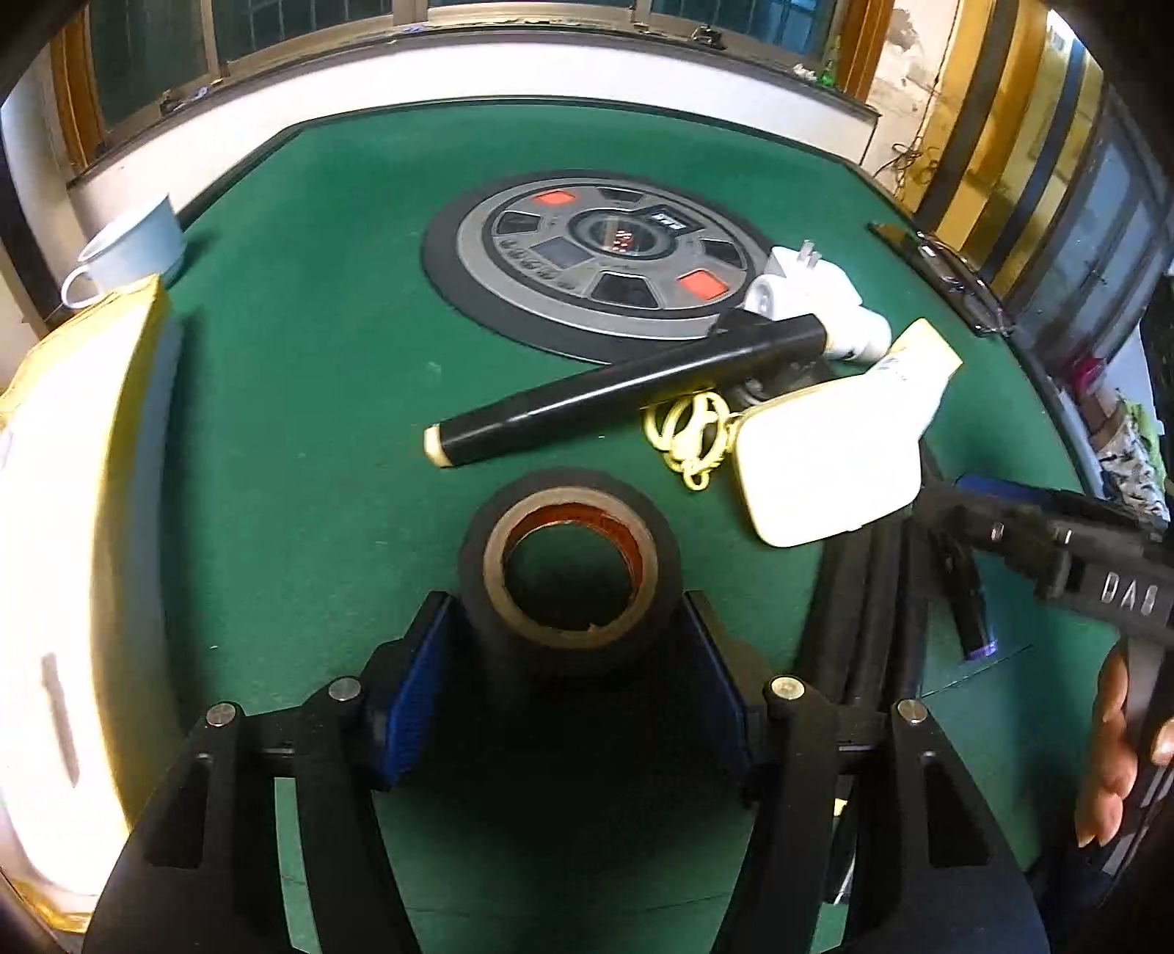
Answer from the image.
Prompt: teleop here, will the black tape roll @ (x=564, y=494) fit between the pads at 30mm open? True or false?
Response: false

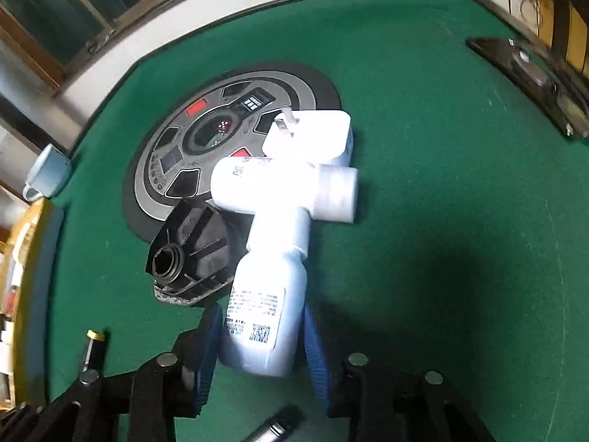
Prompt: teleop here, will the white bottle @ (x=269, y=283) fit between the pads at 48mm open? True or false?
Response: true

